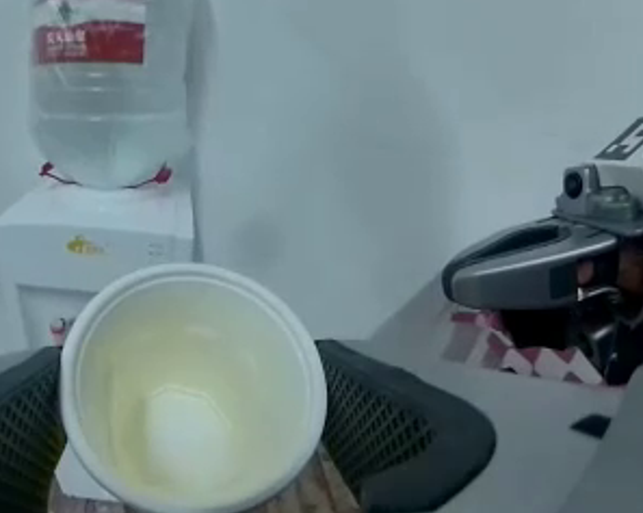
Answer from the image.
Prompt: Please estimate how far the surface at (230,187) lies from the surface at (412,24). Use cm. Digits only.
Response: 55.8

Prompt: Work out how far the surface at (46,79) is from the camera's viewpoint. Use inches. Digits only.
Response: 10.7

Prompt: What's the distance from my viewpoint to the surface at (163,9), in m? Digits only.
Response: 0.315

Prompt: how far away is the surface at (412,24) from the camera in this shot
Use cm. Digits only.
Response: 66.6

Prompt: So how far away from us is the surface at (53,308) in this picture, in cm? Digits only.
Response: 37.0

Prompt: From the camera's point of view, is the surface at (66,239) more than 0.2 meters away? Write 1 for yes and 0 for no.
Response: 1

